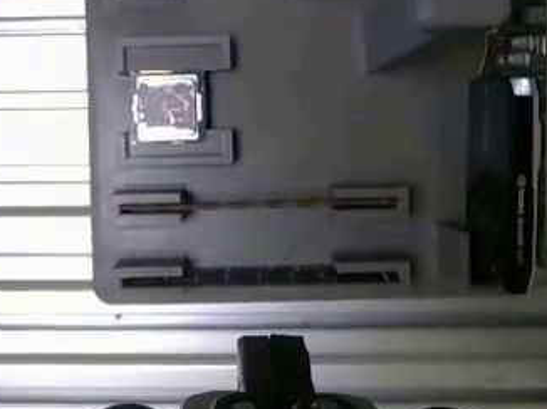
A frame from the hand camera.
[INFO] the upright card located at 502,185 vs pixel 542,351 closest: the upright card located at 502,185
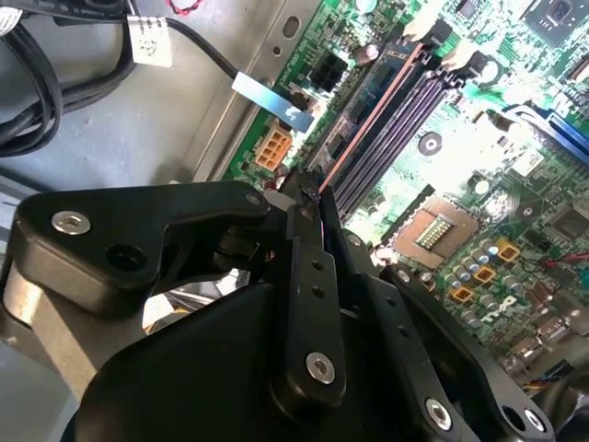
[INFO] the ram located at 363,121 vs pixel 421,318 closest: pixel 421,318
